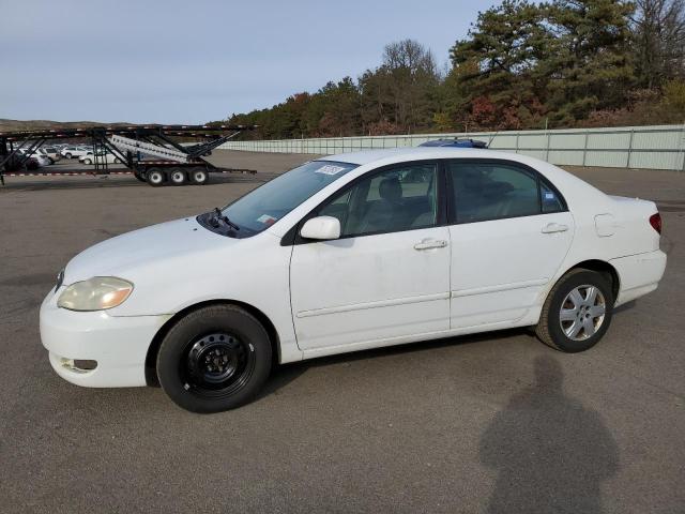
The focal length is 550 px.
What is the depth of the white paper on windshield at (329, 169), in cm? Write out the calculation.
Opposite edges: (314, 171), (344, 169)
Physical size ≈ 22.0 cm
Apparent size = √((344 - 314)² + (171 - 169)²) = 30 px
Distance from the camera = focal length · physical size / apparent size = 550 · 22.0 / 30 = 403.3 cm
